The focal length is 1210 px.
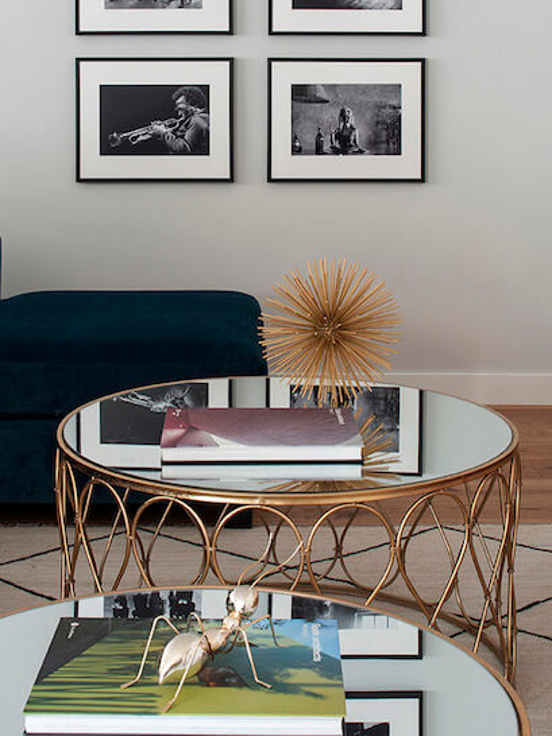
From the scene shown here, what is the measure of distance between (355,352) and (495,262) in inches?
87.1

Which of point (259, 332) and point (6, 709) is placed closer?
point (6, 709)

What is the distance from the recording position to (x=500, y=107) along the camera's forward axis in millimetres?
4332

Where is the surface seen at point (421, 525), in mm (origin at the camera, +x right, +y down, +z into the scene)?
(374, 401, 3090)

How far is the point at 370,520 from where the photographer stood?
3.19m

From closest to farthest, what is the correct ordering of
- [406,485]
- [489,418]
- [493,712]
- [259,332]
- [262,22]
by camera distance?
[493,712] → [406,485] → [489,418] → [259,332] → [262,22]

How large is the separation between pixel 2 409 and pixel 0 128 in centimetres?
169

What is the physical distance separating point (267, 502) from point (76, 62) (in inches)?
115

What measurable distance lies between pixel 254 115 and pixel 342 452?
261 centimetres

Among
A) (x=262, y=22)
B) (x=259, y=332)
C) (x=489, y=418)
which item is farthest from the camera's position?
(x=262, y=22)

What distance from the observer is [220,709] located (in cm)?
118

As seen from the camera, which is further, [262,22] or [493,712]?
[262,22]

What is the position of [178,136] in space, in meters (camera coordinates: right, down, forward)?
(-0.35, -0.85, 4.39)

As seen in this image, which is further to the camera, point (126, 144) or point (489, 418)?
point (126, 144)

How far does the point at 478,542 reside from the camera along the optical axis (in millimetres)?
2948

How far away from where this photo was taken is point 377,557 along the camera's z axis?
288cm

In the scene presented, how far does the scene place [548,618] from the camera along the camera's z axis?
2481 mm

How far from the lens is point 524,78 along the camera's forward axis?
4315mm

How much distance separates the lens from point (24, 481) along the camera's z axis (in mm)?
3076

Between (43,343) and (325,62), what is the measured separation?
1.74 metres

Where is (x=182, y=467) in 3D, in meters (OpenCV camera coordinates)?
(-0.15, 0.16, 1.97)

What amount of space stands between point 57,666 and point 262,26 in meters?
3.41

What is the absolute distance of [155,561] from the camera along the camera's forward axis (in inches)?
111
